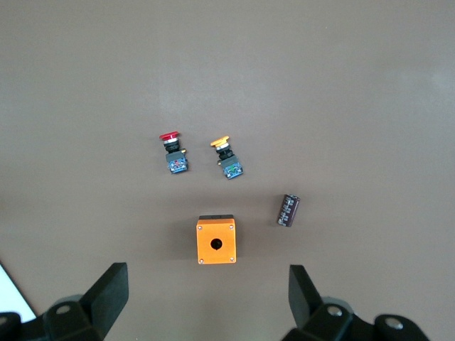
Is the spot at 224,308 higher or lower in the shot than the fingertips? lower
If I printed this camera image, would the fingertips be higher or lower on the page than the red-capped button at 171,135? lower
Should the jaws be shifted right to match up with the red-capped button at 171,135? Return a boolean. false
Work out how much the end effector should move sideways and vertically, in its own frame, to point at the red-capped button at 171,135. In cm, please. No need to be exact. left by 9 / up by 9
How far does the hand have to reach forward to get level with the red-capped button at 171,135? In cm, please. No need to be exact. 37
